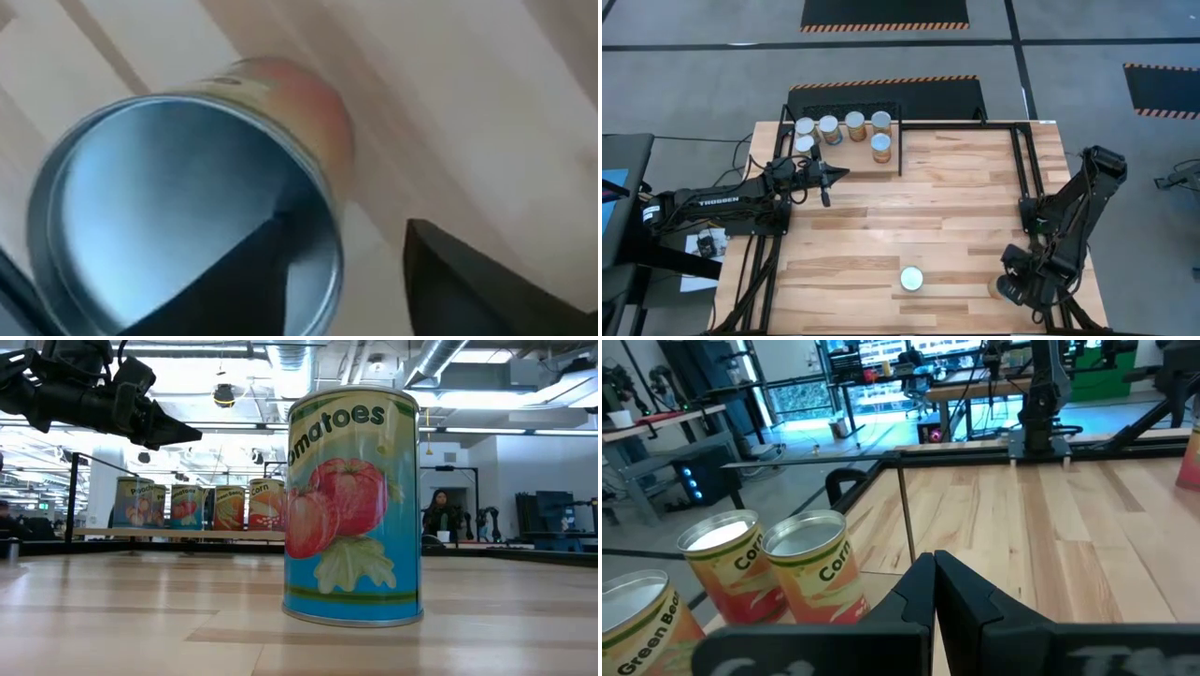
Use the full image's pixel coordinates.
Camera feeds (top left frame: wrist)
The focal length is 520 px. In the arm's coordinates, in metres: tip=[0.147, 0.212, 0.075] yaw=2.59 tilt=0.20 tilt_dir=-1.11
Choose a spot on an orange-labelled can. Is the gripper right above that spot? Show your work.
Orange-labelled can: at (187, 240)
Going straight down, the gripper lands at: (345, 244)
Offset right in the image ~ -0.029 m
Offset up in the image ~ 0.005 m
Image right, in the arm's axes = (cos(yaw), sin(yaw)) = (cos(2.59), sin(2.59)) = (-0.852, 0.524)
Image up, in the arm's axes = (-sin(yaw), cos(yaw)) = (-0.524, -0.852)
Move = offset right * image right + offset up * image up = -0.029 * (-0.852, 0.524) + 0.005 * (-0.524, -0.852) = (0.022, -0.019) m
Goal = tip + move = (0.147, 0.212) + (0.022, -0.019) = (0.169, 0.193) m
Distance to move = sqrt(0.022**2 + (-0.019)**2) = 0.029 m
Lined up (within 0.02 m)? 0.029 >= 0.02, so no
